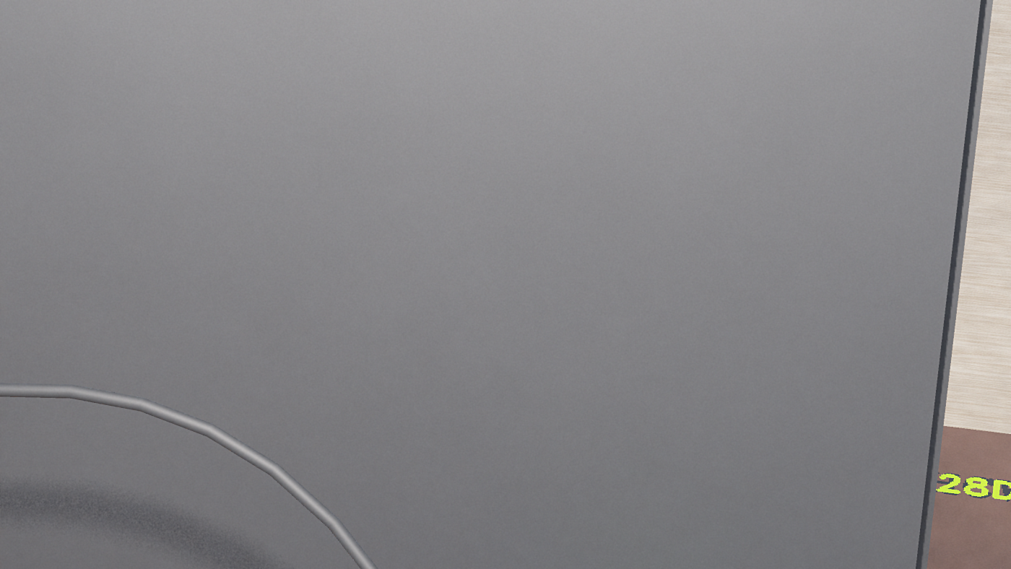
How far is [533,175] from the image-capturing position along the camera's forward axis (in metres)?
0.900

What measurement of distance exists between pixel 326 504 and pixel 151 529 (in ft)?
0.196

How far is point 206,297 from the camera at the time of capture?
36.92 inches

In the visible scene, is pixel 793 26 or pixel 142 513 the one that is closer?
pixel 793 26

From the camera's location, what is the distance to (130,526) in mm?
986

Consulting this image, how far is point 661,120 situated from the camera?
0.885 metres

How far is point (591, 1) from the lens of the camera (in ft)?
2.851

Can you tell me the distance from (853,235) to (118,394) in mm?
218

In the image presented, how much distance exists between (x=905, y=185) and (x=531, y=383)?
133 millimetres

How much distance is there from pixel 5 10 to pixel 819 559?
11.84 inches

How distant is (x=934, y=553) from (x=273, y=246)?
0.393m

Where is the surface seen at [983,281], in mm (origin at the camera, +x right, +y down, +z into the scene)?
(474, -3, 3044)

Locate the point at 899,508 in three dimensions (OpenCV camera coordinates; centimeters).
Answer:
(12.1, 6.9, 94.0)

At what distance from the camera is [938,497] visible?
124.7 centimetres

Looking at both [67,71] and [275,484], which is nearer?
[67,71]

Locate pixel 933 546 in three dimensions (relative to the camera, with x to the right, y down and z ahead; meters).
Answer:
(0.170, 0.104, 1.217)

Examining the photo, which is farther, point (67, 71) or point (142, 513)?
point (142, 513)

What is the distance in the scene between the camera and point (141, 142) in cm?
91.4

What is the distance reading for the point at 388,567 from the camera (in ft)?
3.214

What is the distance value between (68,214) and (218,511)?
0.113 meters

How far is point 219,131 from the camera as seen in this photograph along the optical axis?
908mm
